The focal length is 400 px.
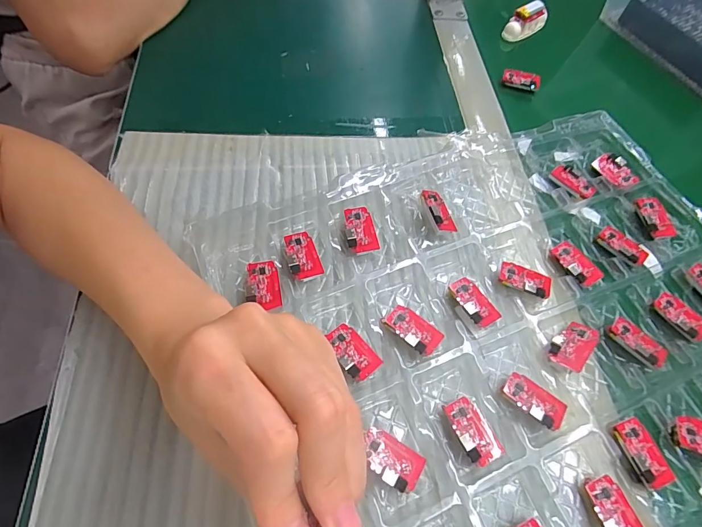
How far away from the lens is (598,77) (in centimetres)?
59.8

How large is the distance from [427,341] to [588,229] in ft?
0.583

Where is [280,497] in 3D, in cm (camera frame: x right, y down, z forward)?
(-2.1, 6.9, 11.9)

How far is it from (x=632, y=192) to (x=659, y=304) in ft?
0.338

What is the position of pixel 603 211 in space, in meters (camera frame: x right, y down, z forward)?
(0.207, -0.042, 0.330)

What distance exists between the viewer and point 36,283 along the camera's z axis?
104.5cm

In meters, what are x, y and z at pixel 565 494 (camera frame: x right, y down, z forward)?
(0.119, 0.129, 0.225)

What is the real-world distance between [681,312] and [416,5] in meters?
0.423

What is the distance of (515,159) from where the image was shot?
34.1 cm

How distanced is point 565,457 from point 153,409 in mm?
242

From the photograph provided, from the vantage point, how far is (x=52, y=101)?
0.564 metres

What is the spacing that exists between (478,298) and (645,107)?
2.054 ft

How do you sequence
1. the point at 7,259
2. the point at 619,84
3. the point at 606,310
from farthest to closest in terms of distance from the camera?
the point at 7,259 > the point at 619,84 > the point at 606,310

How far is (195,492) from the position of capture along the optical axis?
0.212 metres

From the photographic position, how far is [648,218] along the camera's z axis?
0.321 metres

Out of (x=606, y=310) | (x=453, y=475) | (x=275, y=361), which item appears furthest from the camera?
(x=606, y=310)

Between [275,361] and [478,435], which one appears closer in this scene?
[275,361]

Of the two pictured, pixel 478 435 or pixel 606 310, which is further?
pixel 606 310

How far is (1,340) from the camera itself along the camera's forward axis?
0.991 meters

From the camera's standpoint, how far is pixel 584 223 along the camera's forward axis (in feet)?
1.074

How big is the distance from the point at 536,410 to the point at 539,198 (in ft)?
0.574

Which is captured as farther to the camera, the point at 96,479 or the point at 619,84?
the point at 619,84

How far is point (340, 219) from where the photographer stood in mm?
299
